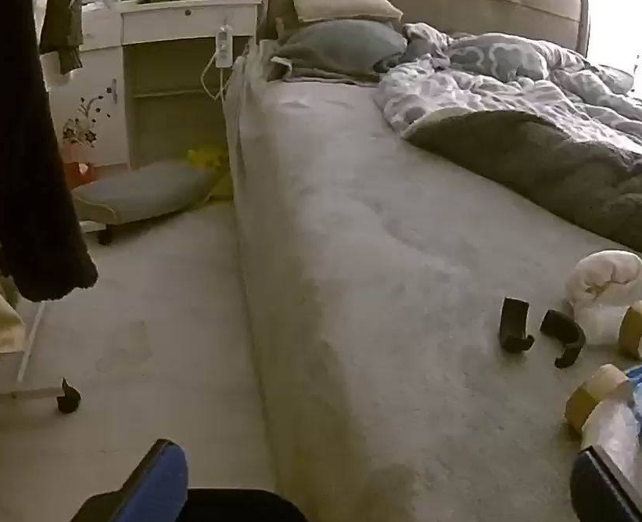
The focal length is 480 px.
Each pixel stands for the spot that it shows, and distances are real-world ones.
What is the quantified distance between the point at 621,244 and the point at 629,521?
52.6 centimetres

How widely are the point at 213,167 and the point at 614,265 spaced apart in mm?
1473

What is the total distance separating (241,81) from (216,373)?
96.9cm

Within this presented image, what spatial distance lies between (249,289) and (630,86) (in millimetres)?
1748

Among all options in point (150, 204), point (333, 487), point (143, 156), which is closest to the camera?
point (333, 487)

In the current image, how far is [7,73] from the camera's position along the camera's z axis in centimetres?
48.0

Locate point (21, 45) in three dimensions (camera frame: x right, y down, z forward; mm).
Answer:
(-383, -278, 478)

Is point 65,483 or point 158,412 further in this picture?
point 158,412

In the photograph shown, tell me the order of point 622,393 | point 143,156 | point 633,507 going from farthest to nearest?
1. point 143,156
2. point 622,393
3. point 633,507

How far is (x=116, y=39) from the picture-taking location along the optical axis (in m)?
1.426

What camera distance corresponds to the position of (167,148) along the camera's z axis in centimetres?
180.4

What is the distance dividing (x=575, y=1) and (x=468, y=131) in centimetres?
184.7

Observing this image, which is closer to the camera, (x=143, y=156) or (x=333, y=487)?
(x=333, y=487)

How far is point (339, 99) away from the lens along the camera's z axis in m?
1.023

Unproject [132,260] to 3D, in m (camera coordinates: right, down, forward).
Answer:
(-0.511, -0.011, 1.238)

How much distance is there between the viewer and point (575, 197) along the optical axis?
0.537m

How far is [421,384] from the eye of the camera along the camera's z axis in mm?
316

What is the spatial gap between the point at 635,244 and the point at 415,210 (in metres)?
0.268

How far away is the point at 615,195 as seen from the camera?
1.689 feet

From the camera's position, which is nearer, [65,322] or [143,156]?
[65,322]

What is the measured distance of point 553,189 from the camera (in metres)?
0.564

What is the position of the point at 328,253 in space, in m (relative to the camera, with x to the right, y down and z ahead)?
(0.007, -0.008, 0.490)

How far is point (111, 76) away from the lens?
4.892ft
